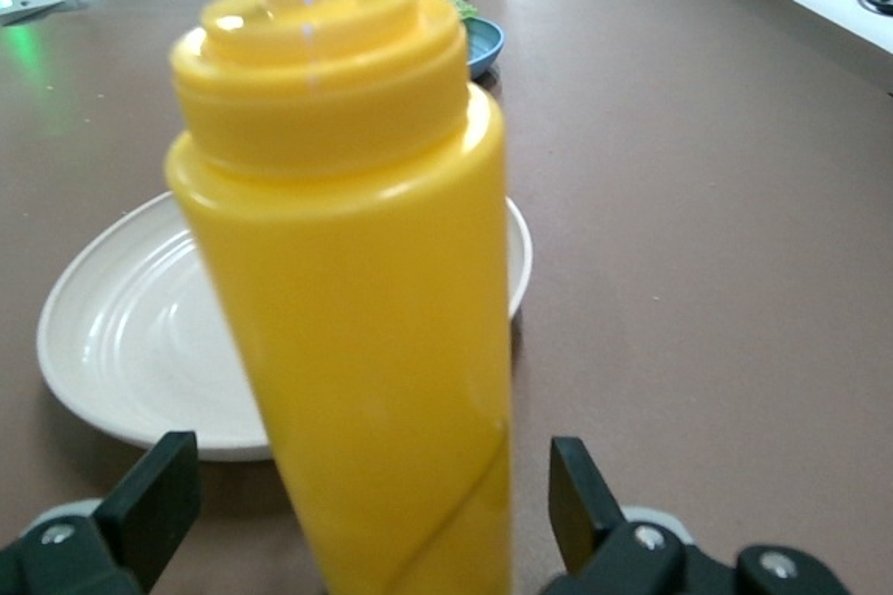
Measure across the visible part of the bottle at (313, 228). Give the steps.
Actual size ≈ 4.1 cm
Edges: (193, 232), (504, 223)
Size in pixels = √((504 - 193)² + (232 - 223)²) = 311 px
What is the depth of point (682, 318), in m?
0.237
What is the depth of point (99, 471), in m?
0.200
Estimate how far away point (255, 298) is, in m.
0.076
